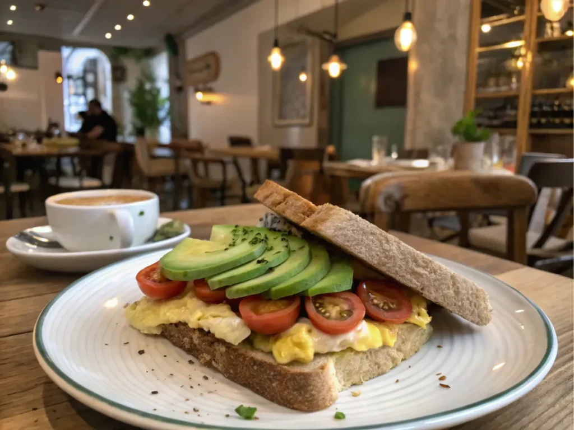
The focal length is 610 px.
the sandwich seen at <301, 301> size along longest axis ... 17.4 cm
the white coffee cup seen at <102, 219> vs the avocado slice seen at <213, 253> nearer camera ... The avocado slice
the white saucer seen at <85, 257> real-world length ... 12.2 cm
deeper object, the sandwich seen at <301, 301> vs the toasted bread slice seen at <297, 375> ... The sandwich
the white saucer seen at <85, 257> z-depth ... 40.4 cm
